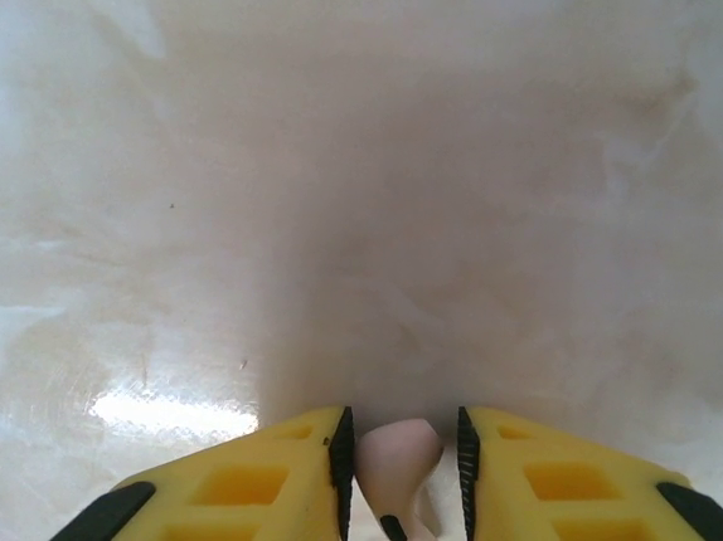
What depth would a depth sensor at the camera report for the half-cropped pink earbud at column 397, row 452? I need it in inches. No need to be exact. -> I'd say 3 inches.
